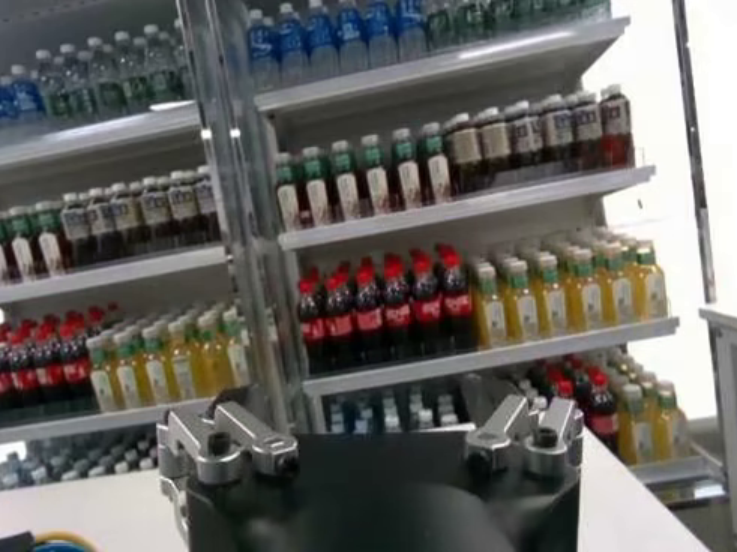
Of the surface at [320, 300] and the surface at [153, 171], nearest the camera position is the surface at [320, 300].
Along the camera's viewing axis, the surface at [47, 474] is 4.1 ft out.
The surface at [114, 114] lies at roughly 4.1 ft from the camera.
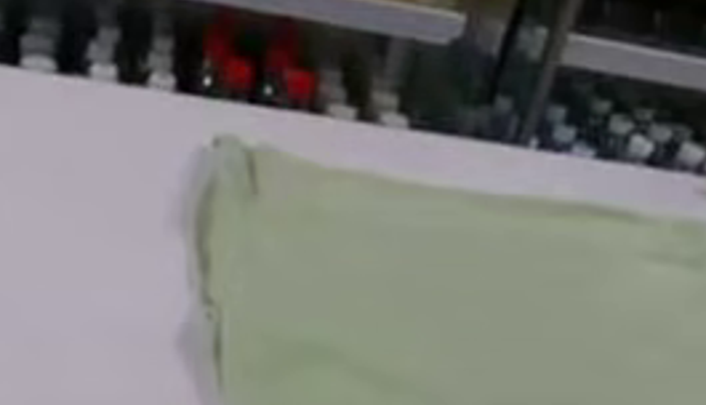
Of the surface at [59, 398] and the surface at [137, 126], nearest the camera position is the surface at [59, 398].
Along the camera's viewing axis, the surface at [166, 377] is 0.9 ft out.
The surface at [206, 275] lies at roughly 1.1 ft from the camera.
